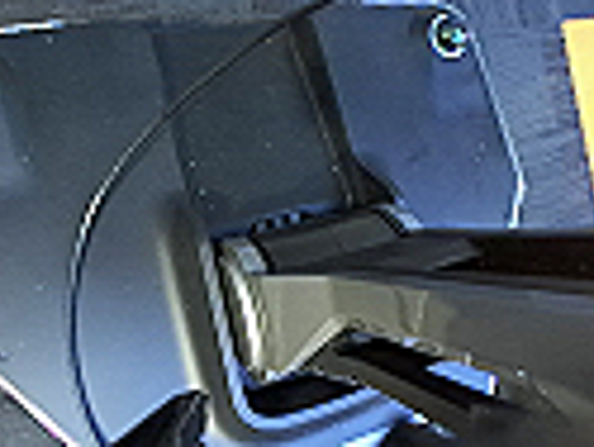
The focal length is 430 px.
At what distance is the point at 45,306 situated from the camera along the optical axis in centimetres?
34.2

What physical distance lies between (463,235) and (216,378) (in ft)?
0.760

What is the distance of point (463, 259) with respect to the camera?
0.272 m

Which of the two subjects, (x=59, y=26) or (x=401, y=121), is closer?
(x=59, y=26)

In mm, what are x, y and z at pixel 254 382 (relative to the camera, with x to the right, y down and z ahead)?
(-40, 149, 393)

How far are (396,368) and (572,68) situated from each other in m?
1.123

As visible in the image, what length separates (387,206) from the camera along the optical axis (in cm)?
41.4

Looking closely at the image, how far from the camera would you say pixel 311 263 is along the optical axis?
1.046 ft

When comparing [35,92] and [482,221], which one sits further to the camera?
[482,221]

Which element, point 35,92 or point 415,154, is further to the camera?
point 415,154

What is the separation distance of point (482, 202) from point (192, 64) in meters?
0.384

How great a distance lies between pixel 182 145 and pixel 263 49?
167 mm

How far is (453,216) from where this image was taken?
0.526m

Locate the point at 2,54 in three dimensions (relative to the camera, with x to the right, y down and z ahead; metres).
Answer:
(-0.266, -0.153, 0.364)

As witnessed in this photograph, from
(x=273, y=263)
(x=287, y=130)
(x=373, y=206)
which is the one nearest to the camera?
(x=273, y=263)

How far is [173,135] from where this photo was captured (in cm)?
44.2

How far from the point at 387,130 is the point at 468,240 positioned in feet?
0.833

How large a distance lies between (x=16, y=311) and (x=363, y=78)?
1.429ft

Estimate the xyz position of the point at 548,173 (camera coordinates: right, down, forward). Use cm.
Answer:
(57.5, -11.4, 103.8)

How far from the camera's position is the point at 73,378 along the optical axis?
340 mm

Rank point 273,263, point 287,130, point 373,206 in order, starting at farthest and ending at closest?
point 287,130 → point 373,206 → point 273,263

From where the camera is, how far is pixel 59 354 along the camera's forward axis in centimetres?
33.9

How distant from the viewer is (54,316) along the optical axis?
1.126 ft
